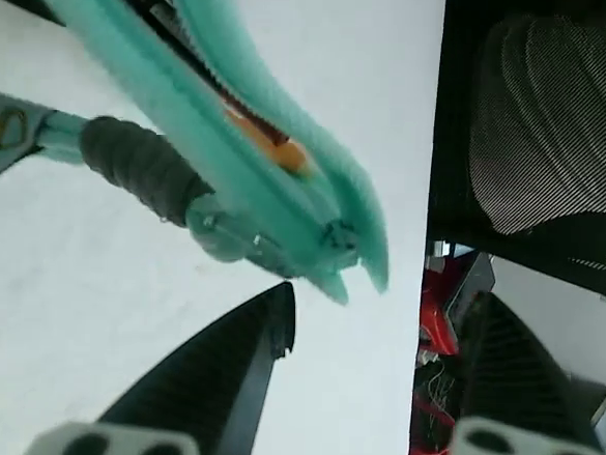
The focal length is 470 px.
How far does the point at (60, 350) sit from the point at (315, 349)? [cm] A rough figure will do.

23 cm

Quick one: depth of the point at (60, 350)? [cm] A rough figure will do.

27 cm

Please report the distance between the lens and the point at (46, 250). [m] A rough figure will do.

0.25 m

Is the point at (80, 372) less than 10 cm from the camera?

No

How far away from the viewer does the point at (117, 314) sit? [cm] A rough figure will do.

29 cm

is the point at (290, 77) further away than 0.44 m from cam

No

